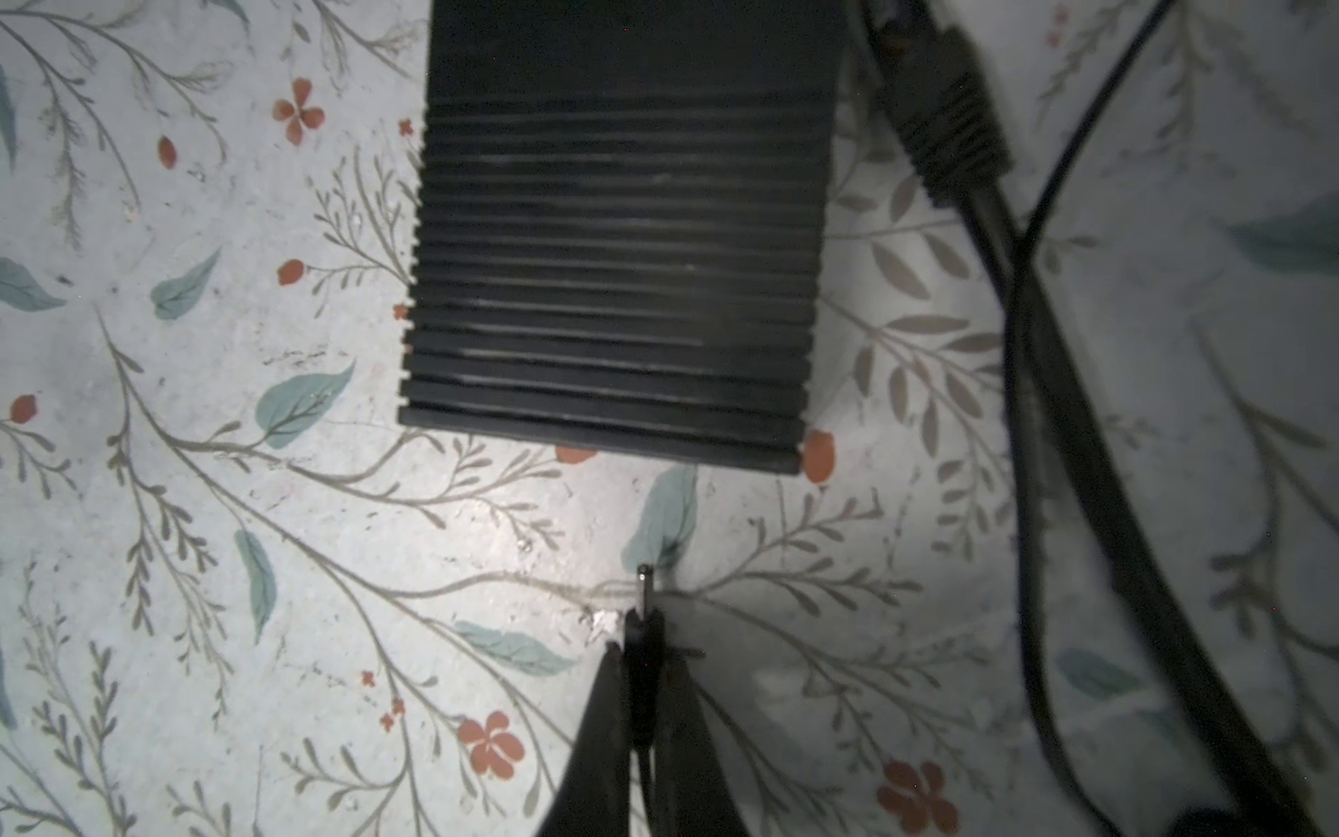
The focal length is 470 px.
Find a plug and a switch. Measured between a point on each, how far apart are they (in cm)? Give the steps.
Plug: at (643, 622), depth ≈ 9.4 cm
Switch: at (622, 238), depth ≈ 7.1 cm
Difference in the image plane ≈ 6.4 cm
Depth difference = 9.4 − 7.1 = 2.3 cm
Straight-line distance = √(difference in the image plane² + depth difference²) = √(6.4² + 2.3²) = 6.8 cm
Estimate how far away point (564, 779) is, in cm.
6.3
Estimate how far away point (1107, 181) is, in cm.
7.9
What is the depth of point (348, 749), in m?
0.115
